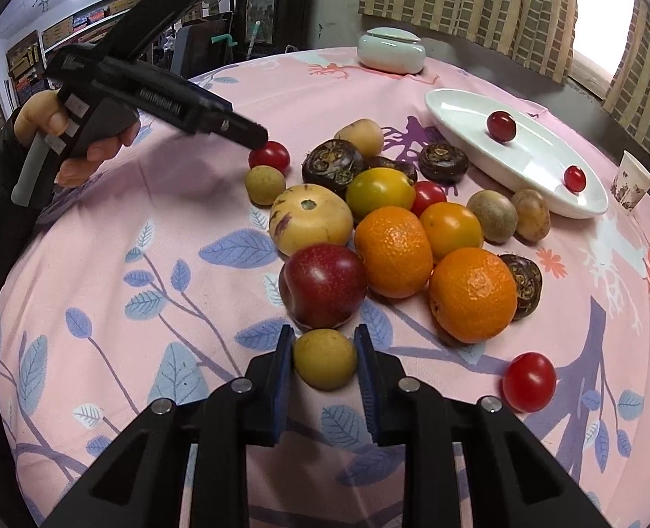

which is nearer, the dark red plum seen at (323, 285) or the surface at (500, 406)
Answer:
The surface at (500, 406).
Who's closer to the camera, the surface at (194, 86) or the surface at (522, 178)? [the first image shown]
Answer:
The surface at (194, 86).
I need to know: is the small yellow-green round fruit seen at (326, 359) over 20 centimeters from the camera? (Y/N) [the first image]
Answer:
N.
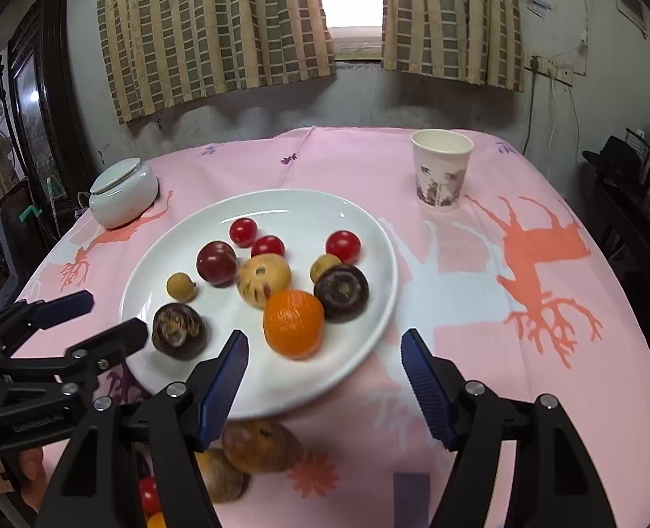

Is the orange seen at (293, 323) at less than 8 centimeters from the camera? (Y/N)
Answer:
N.
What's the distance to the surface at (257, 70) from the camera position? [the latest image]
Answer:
~63.4 centimeters.
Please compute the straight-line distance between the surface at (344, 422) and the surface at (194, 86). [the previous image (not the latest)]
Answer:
~18.9 centimeters.
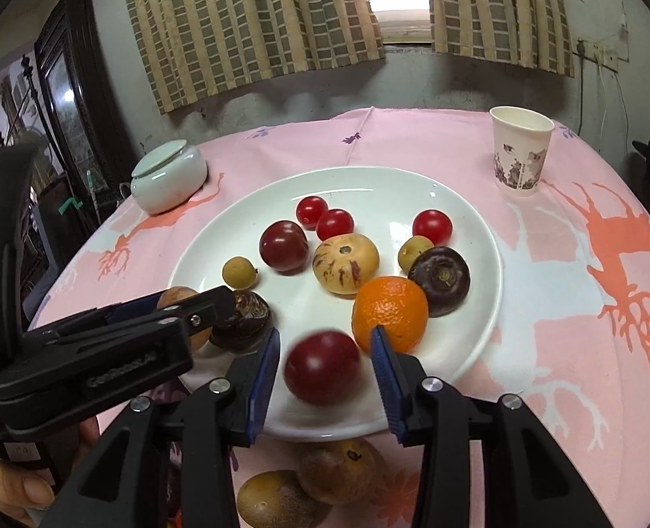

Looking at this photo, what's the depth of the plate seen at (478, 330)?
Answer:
~13.0 centimeters.
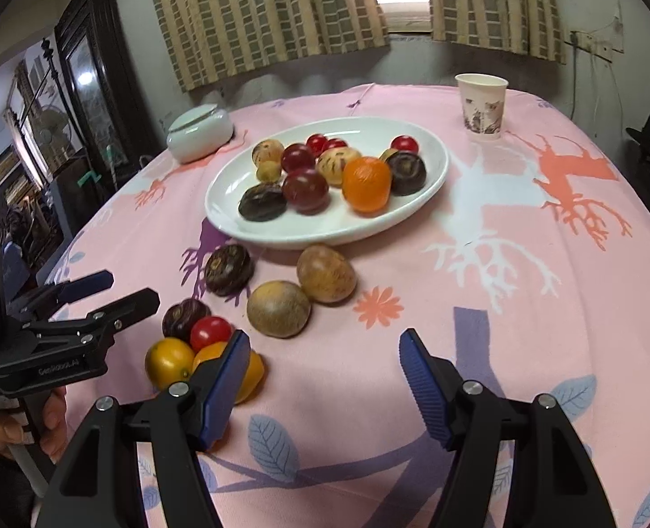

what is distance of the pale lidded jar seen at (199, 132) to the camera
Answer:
~42.4 centimeters.
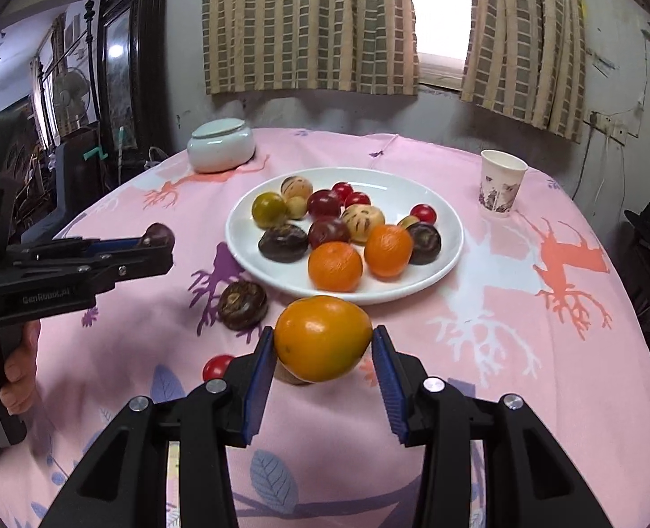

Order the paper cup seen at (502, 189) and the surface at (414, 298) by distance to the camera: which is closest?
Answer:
The surface at (414, 298).
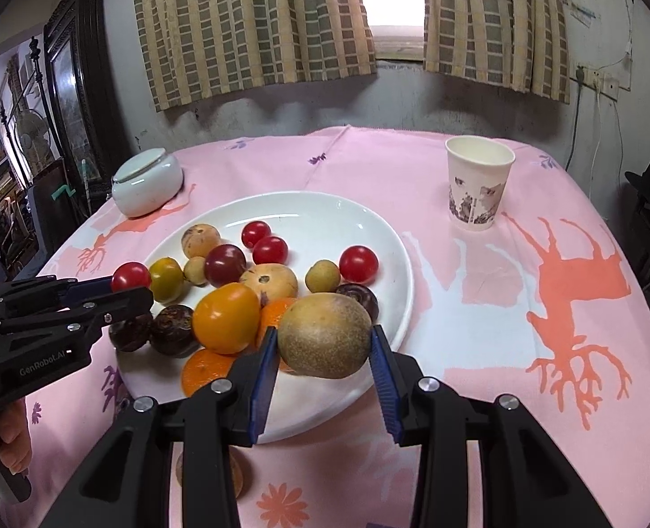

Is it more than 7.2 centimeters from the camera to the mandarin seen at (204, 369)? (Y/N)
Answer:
Y.
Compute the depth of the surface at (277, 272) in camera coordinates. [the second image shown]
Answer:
~21.3 centimeters.
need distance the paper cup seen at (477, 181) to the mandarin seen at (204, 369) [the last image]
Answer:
~26.0 centimeters.
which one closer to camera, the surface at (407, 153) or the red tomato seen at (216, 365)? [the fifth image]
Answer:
The red tomato seen at (216, 365).
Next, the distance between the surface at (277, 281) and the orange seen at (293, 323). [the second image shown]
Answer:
~5.0 centimeters.
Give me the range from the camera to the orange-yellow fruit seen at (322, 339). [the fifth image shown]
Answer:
~10.3 centimeters.
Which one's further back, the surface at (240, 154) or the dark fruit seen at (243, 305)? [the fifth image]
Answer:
The surface at (240, 154).
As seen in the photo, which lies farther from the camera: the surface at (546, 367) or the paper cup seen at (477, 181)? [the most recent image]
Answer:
The paper cup seen at (477, 181).
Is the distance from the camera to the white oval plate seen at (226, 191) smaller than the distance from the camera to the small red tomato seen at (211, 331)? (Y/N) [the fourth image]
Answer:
N.
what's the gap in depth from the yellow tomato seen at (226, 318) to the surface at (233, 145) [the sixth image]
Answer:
~38.4 centimeters.
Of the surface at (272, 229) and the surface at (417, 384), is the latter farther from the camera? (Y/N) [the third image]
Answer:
N.
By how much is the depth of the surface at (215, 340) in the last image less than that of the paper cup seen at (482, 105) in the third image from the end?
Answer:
12.0 centimeters.
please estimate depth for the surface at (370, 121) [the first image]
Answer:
~19.7 centimeters.
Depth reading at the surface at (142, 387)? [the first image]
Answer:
~10.2 centimeters.
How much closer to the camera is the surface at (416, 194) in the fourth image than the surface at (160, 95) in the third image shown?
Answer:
60.5 centimeters.
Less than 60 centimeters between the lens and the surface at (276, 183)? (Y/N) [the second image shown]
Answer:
Y.
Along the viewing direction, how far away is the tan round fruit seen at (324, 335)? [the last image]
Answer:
~10.4 centimeters.
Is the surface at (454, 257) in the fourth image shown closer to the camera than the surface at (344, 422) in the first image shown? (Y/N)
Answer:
N.
